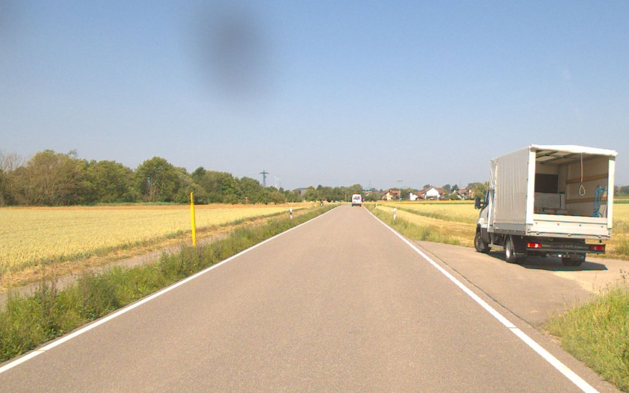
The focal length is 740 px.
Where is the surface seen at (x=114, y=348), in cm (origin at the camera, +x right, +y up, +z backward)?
(-214, -155, -808)

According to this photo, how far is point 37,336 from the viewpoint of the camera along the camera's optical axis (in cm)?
868

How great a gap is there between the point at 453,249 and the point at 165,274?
34.7ft

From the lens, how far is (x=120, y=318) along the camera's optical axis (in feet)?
33.8

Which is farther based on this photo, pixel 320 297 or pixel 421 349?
pixel 320 297

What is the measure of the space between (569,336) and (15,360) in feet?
19.7

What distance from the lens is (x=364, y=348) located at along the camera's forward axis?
7.52 m

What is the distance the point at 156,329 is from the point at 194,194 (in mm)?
13426

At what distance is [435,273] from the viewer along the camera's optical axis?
49.3 feet

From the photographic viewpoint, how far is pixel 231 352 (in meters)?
7.58

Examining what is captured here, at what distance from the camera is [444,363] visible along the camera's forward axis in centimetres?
679

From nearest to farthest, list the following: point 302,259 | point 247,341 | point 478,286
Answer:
point 247,341
point 478,286
point 302,259

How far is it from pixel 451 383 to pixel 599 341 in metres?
2.34

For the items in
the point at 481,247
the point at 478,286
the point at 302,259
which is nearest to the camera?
the point at 478,286

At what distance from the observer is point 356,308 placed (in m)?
10.1

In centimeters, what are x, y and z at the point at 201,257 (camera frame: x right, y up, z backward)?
(-275, -142, -1829)

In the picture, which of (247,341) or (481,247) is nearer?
(247,341)

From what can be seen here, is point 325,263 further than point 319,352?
Yes

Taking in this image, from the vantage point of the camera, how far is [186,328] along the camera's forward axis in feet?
30.0

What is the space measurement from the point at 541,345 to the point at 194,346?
3.71 m

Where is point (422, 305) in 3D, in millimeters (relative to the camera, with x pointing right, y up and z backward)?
(1555, -1501, -10533)

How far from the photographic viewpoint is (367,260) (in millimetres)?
18289

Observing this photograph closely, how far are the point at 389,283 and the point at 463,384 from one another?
7061 mm
